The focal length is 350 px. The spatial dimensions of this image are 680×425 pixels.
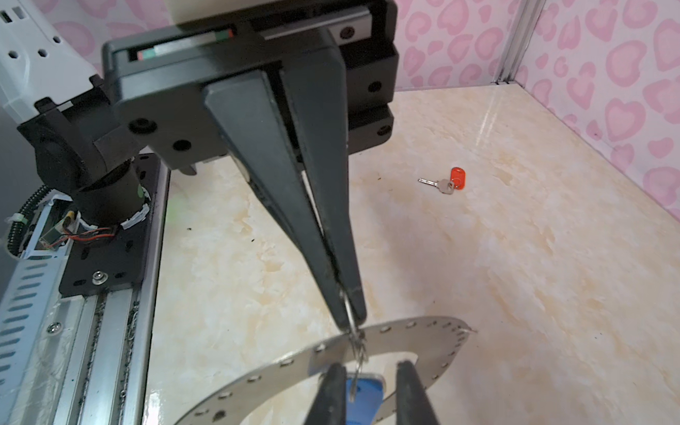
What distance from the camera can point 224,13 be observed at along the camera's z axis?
0.386ft

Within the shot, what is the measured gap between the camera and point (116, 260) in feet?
1.29

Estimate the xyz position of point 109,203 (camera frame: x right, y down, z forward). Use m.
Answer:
(-0.241, -0.011, 0.391)

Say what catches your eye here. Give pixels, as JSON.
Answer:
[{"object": "blue tag", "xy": [365, 400]}, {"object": "keyring", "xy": [435, 344]}]

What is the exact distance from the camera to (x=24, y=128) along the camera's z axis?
0.32 metres

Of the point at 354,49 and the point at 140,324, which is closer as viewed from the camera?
the point at 354,49

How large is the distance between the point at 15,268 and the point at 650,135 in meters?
0.88

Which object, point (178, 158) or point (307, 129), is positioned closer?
point (307, 129)

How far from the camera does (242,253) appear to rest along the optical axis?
1.366 ft

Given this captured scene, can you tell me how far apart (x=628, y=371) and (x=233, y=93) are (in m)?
0.44

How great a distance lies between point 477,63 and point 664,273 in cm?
55.3

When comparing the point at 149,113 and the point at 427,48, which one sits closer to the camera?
the point at 149,113

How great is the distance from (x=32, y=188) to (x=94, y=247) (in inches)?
5.75

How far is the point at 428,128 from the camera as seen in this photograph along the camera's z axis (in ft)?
1.98

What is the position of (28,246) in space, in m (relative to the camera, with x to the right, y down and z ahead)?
(-0.333, 0.032, 0.408)

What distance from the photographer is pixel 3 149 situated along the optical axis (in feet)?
1.66

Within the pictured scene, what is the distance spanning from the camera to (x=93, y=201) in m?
0.38

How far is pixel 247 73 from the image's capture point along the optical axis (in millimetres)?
110
